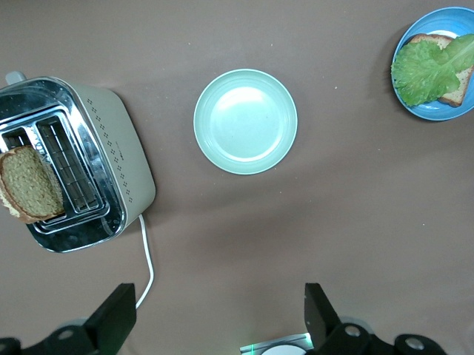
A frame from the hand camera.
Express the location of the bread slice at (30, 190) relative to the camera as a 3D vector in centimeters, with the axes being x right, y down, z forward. (-29.0, 1.4, 39.6)
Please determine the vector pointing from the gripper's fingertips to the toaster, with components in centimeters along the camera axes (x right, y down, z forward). (-21.4, -13.8, 23.2)
